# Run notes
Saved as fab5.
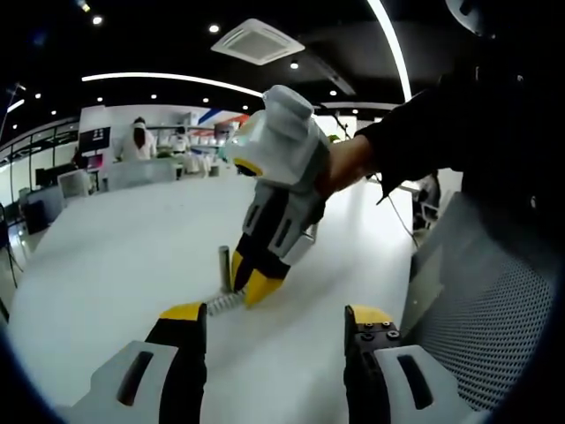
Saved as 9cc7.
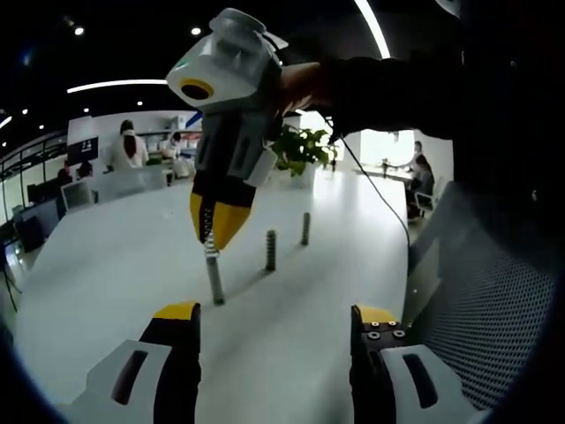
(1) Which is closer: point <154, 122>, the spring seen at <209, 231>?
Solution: spring seen at <209, 231>
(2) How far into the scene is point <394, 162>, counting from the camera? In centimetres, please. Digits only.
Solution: 340.6
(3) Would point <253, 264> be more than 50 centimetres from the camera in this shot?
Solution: No.
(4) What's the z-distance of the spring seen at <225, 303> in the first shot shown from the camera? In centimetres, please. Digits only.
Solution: 18.1
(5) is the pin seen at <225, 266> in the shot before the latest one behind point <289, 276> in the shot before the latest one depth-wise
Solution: No.
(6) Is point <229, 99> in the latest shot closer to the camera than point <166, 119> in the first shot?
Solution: Yes.
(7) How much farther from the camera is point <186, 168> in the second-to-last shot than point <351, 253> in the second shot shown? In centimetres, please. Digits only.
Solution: 224.3
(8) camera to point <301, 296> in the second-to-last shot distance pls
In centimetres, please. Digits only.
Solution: 20.9
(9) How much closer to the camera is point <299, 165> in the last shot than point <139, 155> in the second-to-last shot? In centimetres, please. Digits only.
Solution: 77.8
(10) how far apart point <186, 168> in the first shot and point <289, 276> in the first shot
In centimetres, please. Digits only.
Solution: 285.0
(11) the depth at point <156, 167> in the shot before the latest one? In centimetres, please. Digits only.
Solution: 98.2
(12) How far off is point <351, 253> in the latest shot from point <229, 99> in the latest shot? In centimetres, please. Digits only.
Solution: 29.1
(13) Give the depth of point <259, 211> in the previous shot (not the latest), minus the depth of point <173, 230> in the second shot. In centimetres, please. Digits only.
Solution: -19.1
